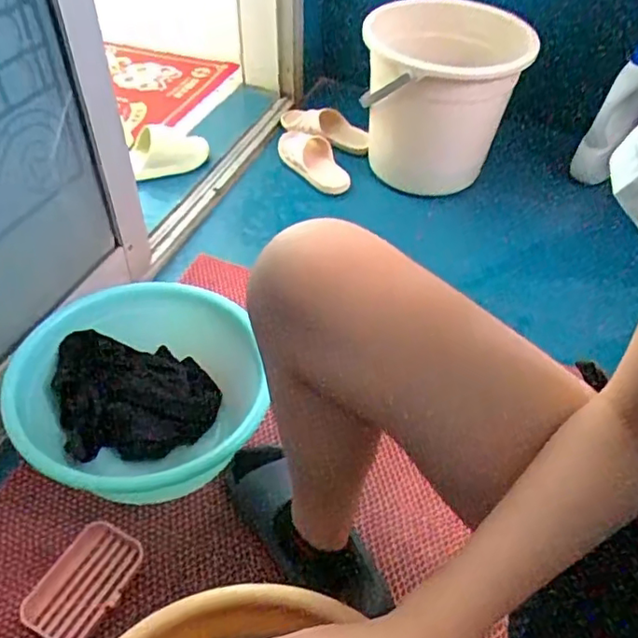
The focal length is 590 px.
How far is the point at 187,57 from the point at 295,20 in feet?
0.992

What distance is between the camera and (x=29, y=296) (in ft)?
2.620

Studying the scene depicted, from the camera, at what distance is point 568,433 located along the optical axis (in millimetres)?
400

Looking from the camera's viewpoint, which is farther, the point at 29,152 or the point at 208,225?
the point at 208,225

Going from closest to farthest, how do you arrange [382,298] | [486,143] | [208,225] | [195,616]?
1. [382,298]
2. [195,616]
3. [208,225]
4. [486,143]

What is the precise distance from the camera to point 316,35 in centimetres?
136.3

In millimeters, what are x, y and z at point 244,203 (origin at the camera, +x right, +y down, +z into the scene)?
(-149, -231, 1191)

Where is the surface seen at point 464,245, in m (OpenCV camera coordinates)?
(0.311, -0.156, 1.272)

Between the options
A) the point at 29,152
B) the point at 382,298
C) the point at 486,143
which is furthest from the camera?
the point at 486,143

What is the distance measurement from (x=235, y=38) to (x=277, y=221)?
0.682m

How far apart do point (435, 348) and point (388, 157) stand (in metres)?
0.790

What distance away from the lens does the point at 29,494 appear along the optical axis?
2.509ft

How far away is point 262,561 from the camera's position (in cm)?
71.4

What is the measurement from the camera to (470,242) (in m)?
1.271

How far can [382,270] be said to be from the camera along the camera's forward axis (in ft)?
1.521

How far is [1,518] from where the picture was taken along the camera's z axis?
0.736 meters

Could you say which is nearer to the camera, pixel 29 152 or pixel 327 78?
pixel 29 152

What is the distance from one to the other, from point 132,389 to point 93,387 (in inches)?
2.04

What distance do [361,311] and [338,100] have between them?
4.120ft

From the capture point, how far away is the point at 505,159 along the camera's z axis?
120.5 cm

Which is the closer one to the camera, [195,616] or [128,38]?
[195,616]

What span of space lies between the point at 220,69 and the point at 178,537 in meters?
1.126

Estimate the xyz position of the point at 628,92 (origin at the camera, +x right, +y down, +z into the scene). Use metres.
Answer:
(0.594, -0.434, 1.162)
